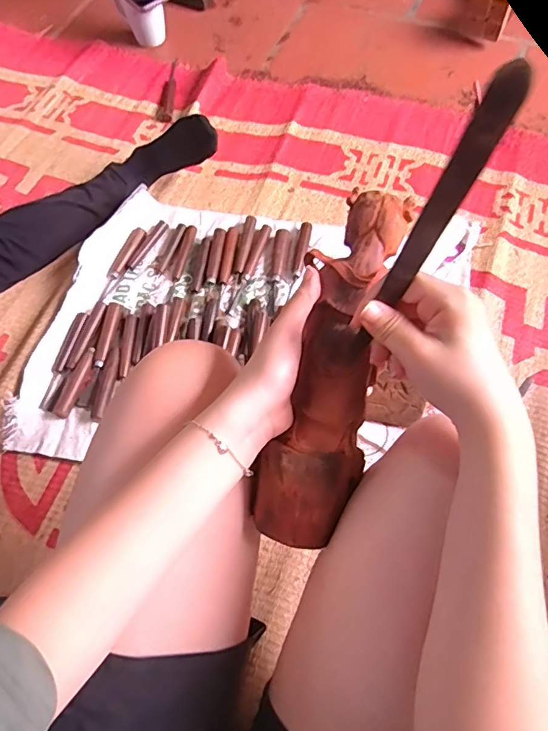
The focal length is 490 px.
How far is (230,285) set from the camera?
2.687 ft

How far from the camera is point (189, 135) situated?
32.06 inches

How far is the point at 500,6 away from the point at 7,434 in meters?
1.246

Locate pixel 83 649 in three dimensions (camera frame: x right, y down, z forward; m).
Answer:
(-0.119, 0.178, 0.304)

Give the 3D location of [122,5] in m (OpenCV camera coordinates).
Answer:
(-0.335, -0.794, 1.080)

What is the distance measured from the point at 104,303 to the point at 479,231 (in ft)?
2.136

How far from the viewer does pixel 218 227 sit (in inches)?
34.17

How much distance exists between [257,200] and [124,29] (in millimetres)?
671

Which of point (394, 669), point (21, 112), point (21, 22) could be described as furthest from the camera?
point (21, 22)

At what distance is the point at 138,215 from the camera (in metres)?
0.851

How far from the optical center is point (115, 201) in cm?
84.0

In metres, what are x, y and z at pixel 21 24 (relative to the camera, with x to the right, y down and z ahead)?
(-0.604, -0.816, 1.169)

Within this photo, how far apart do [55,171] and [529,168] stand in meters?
0.909

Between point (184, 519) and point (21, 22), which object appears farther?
point (21, 22)

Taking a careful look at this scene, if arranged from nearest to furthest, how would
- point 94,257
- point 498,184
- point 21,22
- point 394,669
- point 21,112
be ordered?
point 394,669, point 94,257, point 498,184, point 21,112, point 21,22

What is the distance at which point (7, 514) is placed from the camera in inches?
26.66

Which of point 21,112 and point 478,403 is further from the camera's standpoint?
point 21,112

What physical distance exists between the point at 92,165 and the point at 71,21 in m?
0.516

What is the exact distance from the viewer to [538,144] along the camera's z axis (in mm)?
919

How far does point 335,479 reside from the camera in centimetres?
35.7

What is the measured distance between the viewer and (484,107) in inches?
8.98

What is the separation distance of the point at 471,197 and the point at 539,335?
286 millimetres

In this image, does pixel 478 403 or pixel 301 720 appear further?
pixel 301 720
